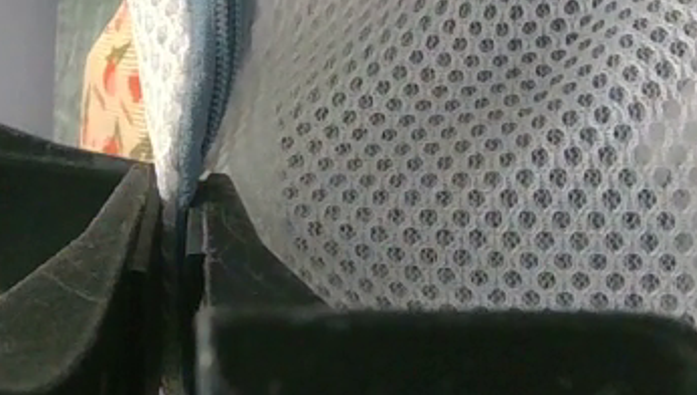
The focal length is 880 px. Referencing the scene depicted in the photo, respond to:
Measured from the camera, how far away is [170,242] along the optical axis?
0.13 m

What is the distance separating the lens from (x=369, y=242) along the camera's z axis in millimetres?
145

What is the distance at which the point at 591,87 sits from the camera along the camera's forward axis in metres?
0.15

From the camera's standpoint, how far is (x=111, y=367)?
0.239 ft

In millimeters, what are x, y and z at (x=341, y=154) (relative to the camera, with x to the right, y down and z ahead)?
(-2, -7, 144)

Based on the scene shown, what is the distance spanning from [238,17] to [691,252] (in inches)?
3.15

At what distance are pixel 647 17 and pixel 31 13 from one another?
2.309 ft

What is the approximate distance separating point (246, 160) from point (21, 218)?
0.09 meters

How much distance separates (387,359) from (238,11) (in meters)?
0.11

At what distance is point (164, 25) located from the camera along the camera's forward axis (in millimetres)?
136

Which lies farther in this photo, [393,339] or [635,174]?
[635,174]

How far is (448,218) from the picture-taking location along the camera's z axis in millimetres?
147

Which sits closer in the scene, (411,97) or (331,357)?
(331,357)

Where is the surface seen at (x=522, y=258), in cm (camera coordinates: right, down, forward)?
(2.7, 0.9, 14.8)

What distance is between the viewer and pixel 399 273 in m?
0.15

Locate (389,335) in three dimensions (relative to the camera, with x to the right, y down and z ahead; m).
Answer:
(0.001, 0.005, 0.035)

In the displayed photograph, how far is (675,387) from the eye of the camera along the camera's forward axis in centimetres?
3.5

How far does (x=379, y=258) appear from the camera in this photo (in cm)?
14.5

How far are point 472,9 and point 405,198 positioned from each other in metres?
0.03

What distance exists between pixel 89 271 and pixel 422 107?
0.233 feet

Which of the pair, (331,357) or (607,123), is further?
(607,123)
